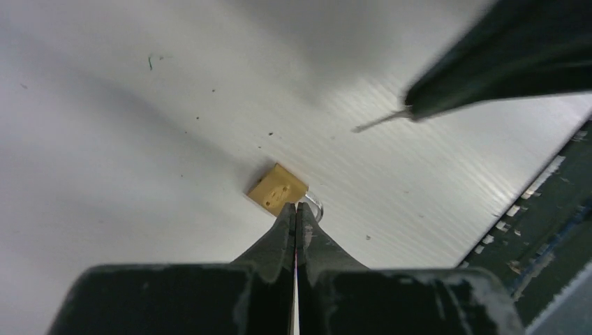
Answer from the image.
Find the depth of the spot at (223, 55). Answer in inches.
7.9 in
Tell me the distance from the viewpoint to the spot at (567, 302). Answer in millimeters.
314 mm
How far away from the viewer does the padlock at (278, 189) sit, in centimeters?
22.0 cm
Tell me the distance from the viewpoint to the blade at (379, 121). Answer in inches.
9.0 in
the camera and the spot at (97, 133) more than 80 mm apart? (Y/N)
Y
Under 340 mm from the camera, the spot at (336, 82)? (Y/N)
Y
